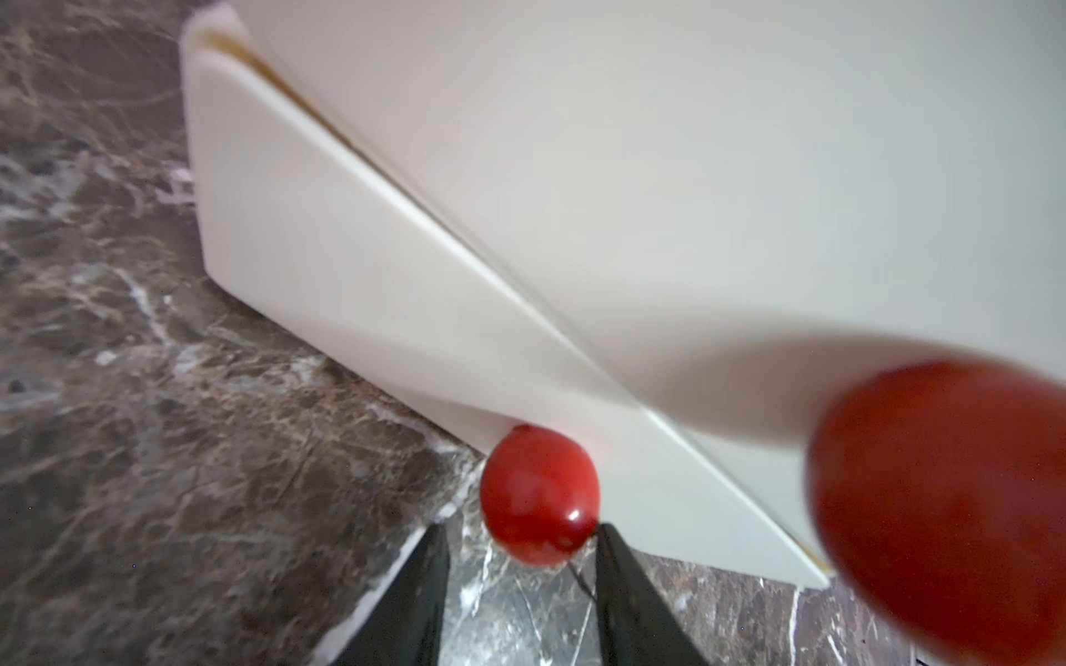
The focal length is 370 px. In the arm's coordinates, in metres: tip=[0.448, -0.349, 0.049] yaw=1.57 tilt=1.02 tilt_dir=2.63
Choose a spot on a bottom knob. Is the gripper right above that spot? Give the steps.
Bottom knob: pixel (540, 496)
Going straight down, the gripper lands at: (521, 543)
Gap right in the image: about -0.005 m (measured in the arm's xy plane; from this camera angle, the point appears right of the landing spot)
Gap up in the image: about 0.011 m
Image right, in the arm's axes = (cos(yaw), sin(yaw)) = (cos(1.57), sin(1.57)) = (0.001, 1.000)
Image up, in the arm's axes = (-sin(yaw), cos(yaw)) = (-1.000, 0.001)
Move = gap right * image right + gap up * image up = -0.005 * (0.001, 1.000) + 0.011 * (-1.000, 0.001) = (-0.011, -0.005) m
New position = tip + move = (0.448, -0.349) + (-0.011, -0.005) = (0.437, -0.354) m
Length of the move = sqrt((-0.011)^2 + (-0.005)^2) = 0.012 m
Lined up (within 0.02 m)? 0.012 < 0.02, so yes
